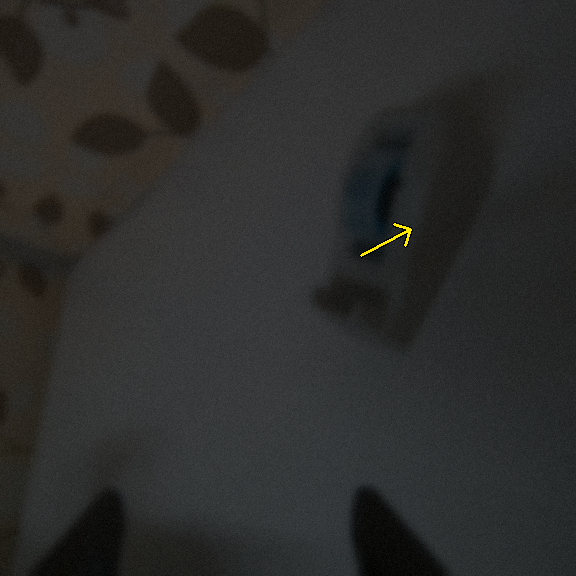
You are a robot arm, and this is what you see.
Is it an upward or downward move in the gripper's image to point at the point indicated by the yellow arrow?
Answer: up
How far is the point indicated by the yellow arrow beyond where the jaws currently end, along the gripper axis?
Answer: ~10.6 cm
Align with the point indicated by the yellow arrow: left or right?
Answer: right
